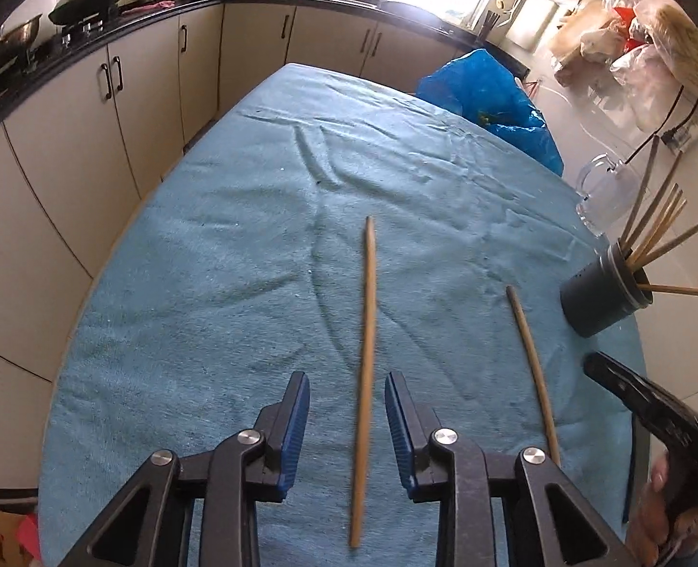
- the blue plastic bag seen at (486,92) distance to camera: 60.9 centimeters
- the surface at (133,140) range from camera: 76.9 centimeters
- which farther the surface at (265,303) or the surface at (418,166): the surface at (418,166)
